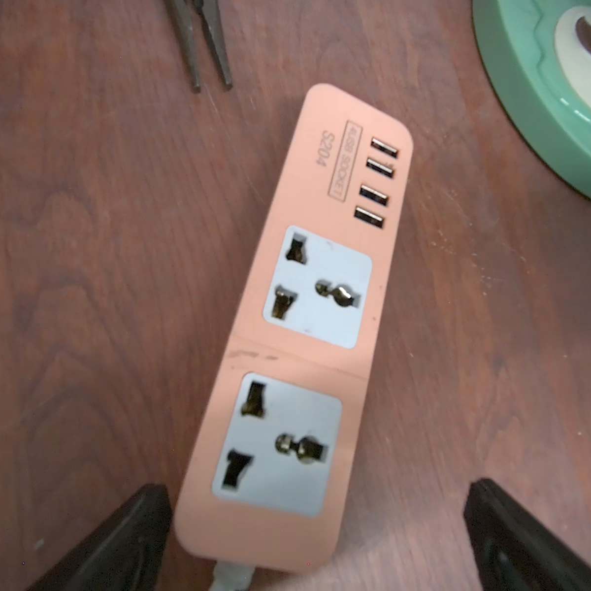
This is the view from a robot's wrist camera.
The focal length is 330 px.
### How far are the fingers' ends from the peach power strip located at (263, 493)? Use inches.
0.7 in

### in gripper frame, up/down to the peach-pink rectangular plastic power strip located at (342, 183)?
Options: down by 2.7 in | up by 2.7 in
up by 2.7 in

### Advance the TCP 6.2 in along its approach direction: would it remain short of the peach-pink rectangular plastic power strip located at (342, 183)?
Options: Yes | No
No

